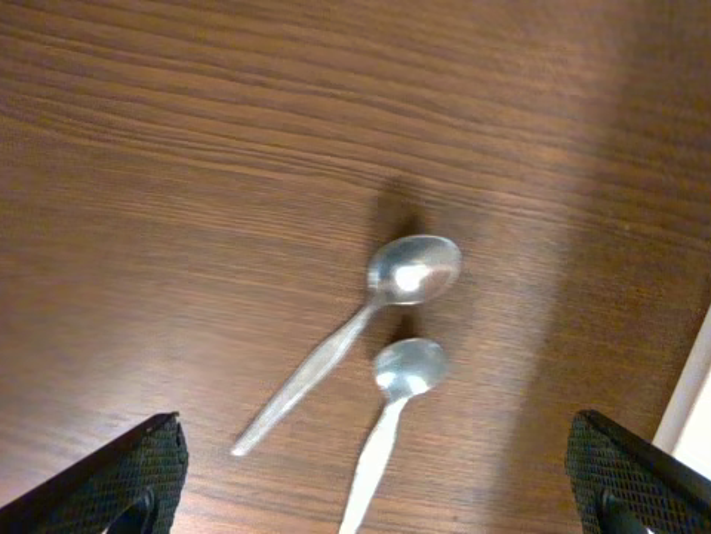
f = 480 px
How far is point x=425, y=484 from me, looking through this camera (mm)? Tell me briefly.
Relative to the camera, point x=425, y=484 sits at a depth of 225 mm.
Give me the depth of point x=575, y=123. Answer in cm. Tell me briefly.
The distance between the lens and point x=575, y=123 is 16.9 cm.
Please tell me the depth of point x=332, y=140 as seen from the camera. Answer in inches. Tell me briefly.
The estimated depth of point x=332, y=140 from the camera is 7.0 in.
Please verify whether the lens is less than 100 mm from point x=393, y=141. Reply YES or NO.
NO.
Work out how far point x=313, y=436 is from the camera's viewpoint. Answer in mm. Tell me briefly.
Relative to the camera, point x=313, y=436 sits at a depth of 221 mm.
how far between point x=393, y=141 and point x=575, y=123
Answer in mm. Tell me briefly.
The distance from point x=393, y=141 to point x=575, y=123 is 66 mm.
